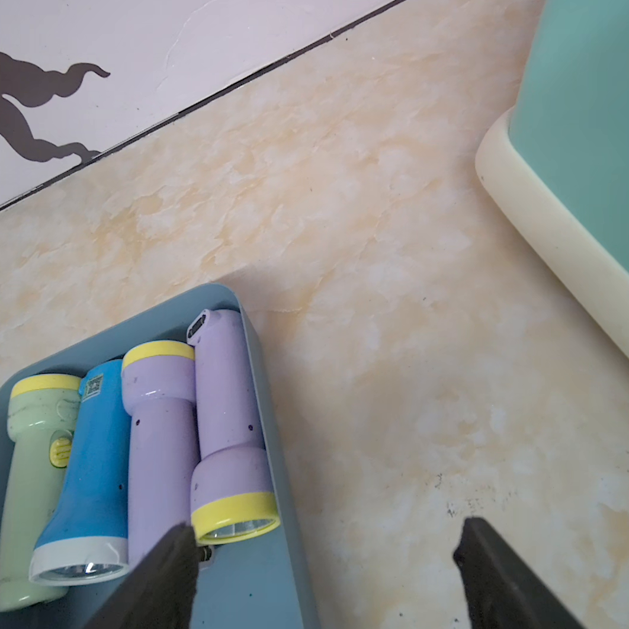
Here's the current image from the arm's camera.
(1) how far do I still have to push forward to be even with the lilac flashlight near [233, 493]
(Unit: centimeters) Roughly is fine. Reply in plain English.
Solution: Along where the gripper points, the separation between its tips and the lilac flashlight near [233, 493] is 7 cm.
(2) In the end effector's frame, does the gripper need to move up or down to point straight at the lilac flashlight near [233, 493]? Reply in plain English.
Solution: In gripper coordinates, the vertical direction toward the lilac flashlight near [233, 493] is down.
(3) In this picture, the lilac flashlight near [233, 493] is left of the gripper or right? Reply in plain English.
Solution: To grasp the lilac flashlight near [233, 493], the jaws have to slide left.
